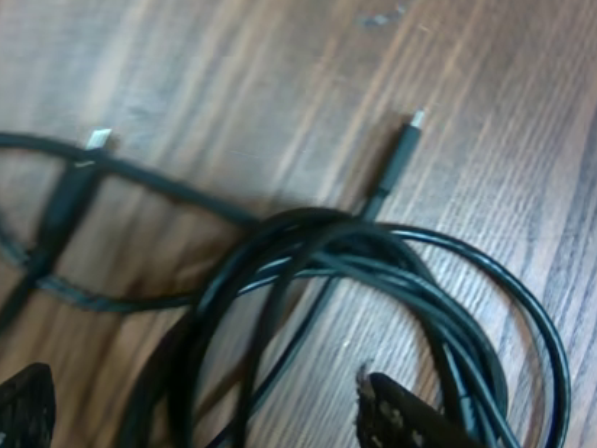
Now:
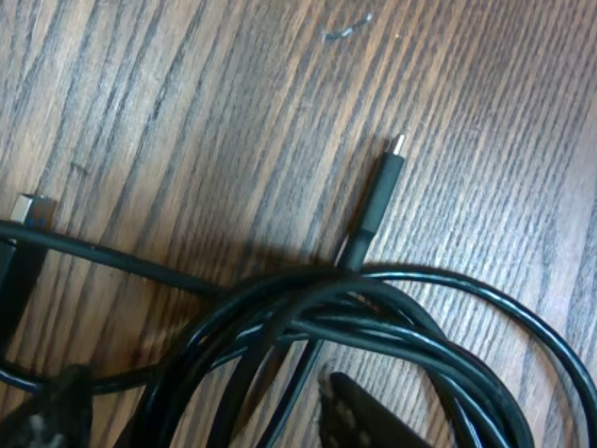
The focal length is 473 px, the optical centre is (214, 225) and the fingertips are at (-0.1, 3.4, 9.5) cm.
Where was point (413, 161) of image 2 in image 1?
[426, 138]
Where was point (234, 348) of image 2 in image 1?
[265, 276]
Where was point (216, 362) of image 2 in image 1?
[249, 286]
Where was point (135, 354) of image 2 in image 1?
[170, 282]
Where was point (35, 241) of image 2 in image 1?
[103, 164]
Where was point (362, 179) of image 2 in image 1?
[382, 148]
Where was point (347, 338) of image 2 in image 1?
[361, 275]
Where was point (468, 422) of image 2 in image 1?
[453, 365]
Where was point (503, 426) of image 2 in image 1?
[483, 371]
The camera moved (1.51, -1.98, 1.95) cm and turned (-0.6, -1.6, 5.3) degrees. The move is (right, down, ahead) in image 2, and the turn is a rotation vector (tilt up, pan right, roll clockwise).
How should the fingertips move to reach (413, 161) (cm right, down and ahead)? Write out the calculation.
In image 1: (426, 138)
Lens distortion: small
Corrected for the turn = (426, 138) rotated by (0.6, 1.6, -5.3) degrees = (433, 112)
Shift in y = 112 - 161 = -49 px
Pixels from centre = 112 - 225 = -113 px
Depth = (focal length * move down - pixels from centre * move ahead) / shift = (473 * (-1.98) - (-113) * 1.95) / (-49) = (-936.54 - (-220.35)) / (-49) = -716.19 / (-49) = 14.6 cm
Right of the camera = (x - centre x) * depth / focal length = (413 - 214) * 14.6 / 473 = 6.1 cm
Down from the camera = (y - centre y) * depth / focal length = (161 - 225) * 14.6 / 473 = -2.0 cm
From the fingertips = (right, down, depth) - fingertips = (6.1, -2.0, 14.6) - (-0.1, 3.4, 9.5) = (6.2, -5.4, 5.1) cm
Is that point where the fingertips would close? no
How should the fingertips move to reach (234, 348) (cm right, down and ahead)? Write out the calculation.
In image 1: (265, 276)
Lens distortion: small
Corrected for the turn = (265, 276) rotated by (0.6, 1.6, -5.3) degrees = (283, 266)
Shift in y = 266 - 348 = -82 px
Pixels from centre = 266 - 225 = 41 px
Depth = (focal length * move down - pixels from centre * move ahead) / shift = (473 * (-1.98) - 41 * 1.95) / (-82) = (-936.54 - 79.95) / (-82) = -1016.49 / (-82) = 12.4 cm
Right of the camera = (x - centre x) * depth / focal length = (234 - 214) * 12.4 / 473 = 0.5 cm
Down from the camera = (y - centre y) * depth / focal length = (348 - 225) * 12.4 / 473 = 3.2 cm
From the fingertips = (right, down, depth) - fingertips = (0.5, 3.2, 12.4) - (-0.1, 3.4, 9.5) = (0.6, -0.2, 2.9) cm
Is that point where the fingertips would close? no
